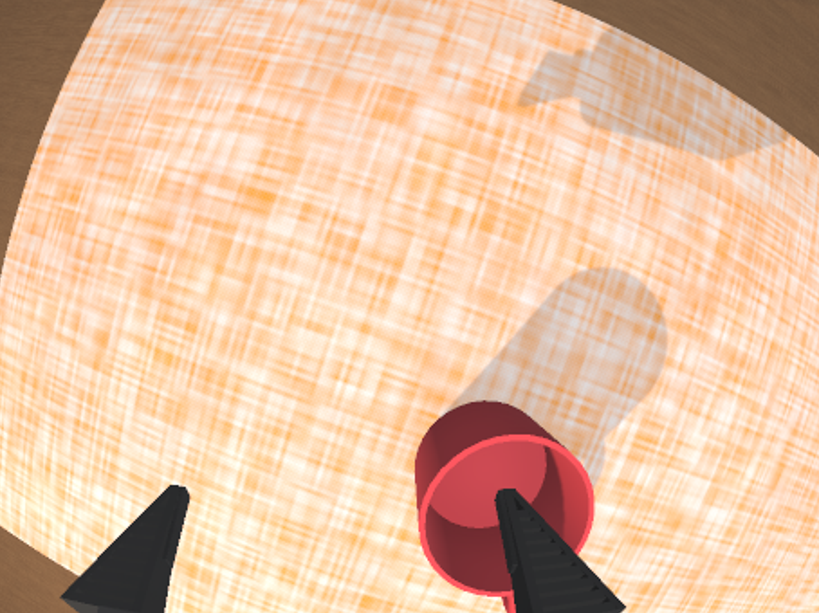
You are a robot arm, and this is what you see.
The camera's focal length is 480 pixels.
With respect to the fingers, the mug at (475, 489) is located on the right.
To be level with the mug at (475, 489), the gripper must still advance 90 mm.
Measured along the approach axis, the fingertips are short of the spot at pixel (486, 229) by 182 mm.
